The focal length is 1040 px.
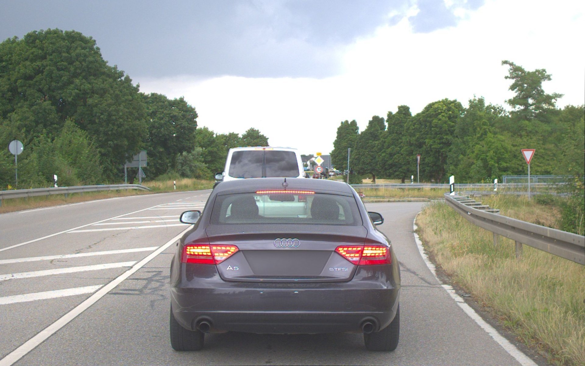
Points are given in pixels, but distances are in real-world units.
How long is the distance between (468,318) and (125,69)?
229ft

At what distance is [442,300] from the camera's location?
1192cm

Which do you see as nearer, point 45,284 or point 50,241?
point 45,284

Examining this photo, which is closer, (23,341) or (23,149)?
(23,341)

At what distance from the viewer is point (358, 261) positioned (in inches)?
295

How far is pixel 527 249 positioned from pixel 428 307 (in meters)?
4.01

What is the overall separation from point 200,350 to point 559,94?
74528mm

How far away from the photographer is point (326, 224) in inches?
307

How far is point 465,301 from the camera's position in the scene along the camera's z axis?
39.0 ft

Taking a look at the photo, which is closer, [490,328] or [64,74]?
[490,328]

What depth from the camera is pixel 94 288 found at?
1285cm

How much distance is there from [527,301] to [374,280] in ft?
10.8

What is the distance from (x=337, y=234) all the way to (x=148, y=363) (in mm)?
1764

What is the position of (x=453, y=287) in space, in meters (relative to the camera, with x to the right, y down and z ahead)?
(2.08, 1.37, 13.29)

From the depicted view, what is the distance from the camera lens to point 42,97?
251 ft

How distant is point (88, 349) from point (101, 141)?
68055mm

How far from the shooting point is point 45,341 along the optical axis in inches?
353

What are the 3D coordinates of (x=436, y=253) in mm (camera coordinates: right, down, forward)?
(2582, 1301, 18429)

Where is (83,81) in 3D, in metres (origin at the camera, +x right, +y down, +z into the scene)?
(-15.14, -7.08, 76.14)

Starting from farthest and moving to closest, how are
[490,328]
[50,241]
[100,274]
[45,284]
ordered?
1. [50,241]
2. [100,274]
3. [45,284]
4. [490,328]

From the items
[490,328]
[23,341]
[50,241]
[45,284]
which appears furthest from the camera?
[50,241]

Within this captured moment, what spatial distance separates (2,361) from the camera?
319 inches

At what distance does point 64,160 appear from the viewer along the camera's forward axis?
55.1m
